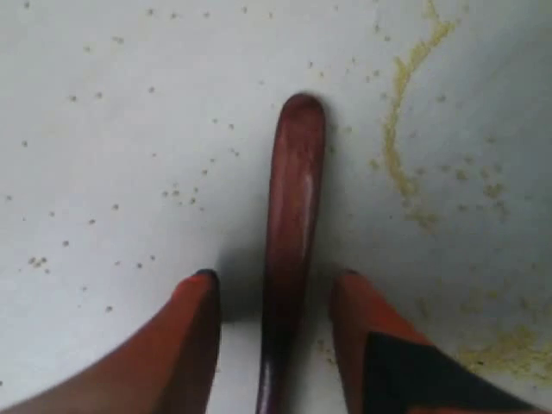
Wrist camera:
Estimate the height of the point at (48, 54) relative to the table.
About 0.0 centimeters
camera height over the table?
About 12.3 centimeters
